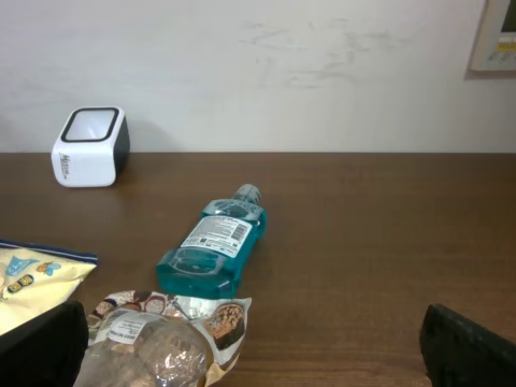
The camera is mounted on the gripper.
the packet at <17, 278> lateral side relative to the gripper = left
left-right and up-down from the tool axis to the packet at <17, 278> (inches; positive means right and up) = (-8.0, -4.8)
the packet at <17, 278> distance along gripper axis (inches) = 6.6
